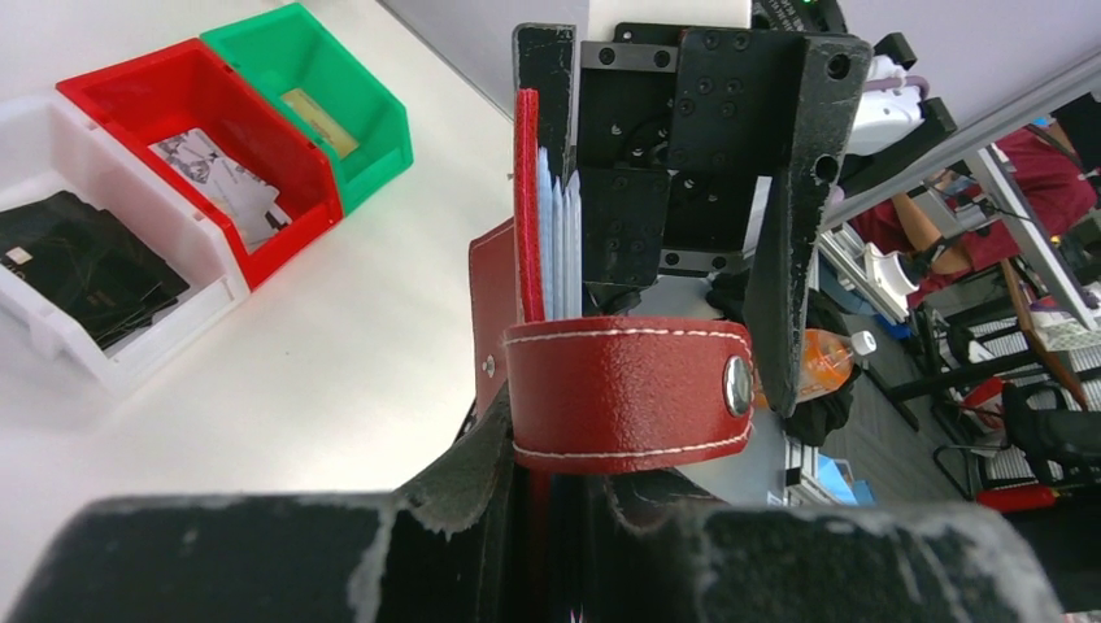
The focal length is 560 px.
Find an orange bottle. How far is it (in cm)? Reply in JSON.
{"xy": [831, 349], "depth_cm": 78.8}
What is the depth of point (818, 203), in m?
0.183
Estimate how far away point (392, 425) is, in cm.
51.5
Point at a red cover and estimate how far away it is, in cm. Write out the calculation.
Pixel: (617, 379)
Edge pixels: (512, 403), (725, 384)
Apparent span = √((725 - 512)² + (403 - 384)²) = 214 px
Physical span ≈ 3.3 cm
Distance from the camera = focal length × physical span / apparent span = 560 × 3.3 / 214 = 8.6 cm
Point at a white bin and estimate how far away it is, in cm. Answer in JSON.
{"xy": [59, 152], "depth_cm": 40.8}
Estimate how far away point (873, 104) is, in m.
0.406
